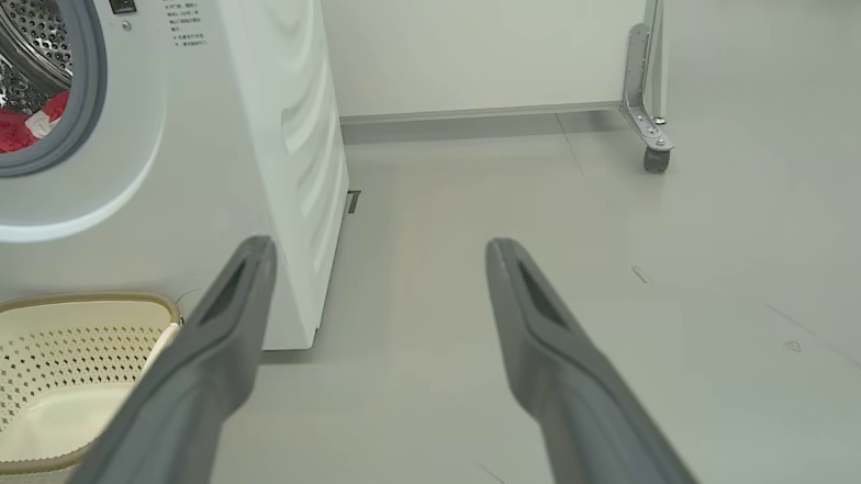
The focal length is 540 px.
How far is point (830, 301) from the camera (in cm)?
69.4
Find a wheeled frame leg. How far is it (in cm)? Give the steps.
Location: (636, 68)
Opposite edges: (629, 40), (655, 172)
Span in the image = √((655 - 629)² + (172 - 40)²) = 135 px
True span ≈ 25.6 cm
Depth = focal length × true span / span in the image = 540 × 25.6 / 135 = 102.4 cm
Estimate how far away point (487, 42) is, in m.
1.016
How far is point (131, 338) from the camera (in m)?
0.666
